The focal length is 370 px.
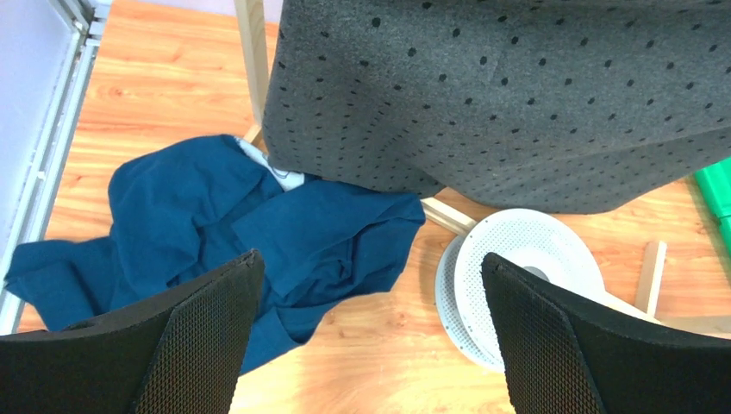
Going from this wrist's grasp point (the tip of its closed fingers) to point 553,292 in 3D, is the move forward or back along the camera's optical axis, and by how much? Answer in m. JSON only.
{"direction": "back", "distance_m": 0.050}

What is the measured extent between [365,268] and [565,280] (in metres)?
0.24

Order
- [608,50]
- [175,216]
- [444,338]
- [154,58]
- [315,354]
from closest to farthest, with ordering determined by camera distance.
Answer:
[608,50]
[175,216]
[315,354]
[444,338]
[154,58]

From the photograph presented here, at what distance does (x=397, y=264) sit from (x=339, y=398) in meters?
0.17

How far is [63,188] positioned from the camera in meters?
0.43

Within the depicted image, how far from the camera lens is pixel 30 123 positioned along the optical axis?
45.0 cm

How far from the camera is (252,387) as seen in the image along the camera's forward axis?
1.346 ft

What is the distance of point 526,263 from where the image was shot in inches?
17.67

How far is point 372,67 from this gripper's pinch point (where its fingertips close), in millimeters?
92

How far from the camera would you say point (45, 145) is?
0.45 m

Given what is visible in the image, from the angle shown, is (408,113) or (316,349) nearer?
(408,113)

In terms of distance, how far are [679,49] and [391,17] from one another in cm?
15.2

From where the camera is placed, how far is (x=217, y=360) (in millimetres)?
107

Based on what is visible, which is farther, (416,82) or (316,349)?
(316,349)

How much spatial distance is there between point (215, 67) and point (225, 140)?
0.461 feet

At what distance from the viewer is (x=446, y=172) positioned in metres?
0.32

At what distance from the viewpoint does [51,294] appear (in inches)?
14.81

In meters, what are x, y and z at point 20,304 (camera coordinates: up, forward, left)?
(-0.101, 0.394, 0.376)

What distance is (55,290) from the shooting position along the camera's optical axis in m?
0.38

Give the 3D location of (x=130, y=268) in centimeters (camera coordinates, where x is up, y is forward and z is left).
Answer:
(-6.1, 38.7, 25.3)

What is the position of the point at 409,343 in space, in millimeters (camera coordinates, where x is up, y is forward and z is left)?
(-164, 458, -45)

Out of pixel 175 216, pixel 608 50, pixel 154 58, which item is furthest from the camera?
pixel 154 58

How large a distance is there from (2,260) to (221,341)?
467mm

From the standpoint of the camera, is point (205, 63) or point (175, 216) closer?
point (175, 216)

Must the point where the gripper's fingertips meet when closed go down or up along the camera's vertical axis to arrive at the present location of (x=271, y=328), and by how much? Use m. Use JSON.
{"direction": "down", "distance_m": 0.108}

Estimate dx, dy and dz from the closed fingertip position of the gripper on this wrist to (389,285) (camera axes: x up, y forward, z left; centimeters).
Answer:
(-7.4, 31.7, -2.2)

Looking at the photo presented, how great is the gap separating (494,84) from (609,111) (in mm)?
80
